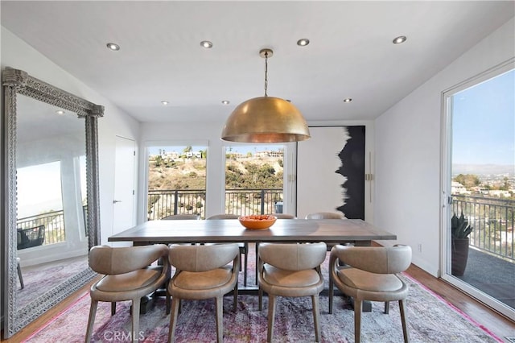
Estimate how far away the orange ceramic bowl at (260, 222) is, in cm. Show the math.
Edges: (238, 220), (276, 220)
Physical size ≈ 38.6 cm
Apparent size = 276 - 238 = 38 px
Focal length ≈ 230 px
Depth = focal length * physical size / apparent size = 230 * 38.6 / 38 = 233.6 cm
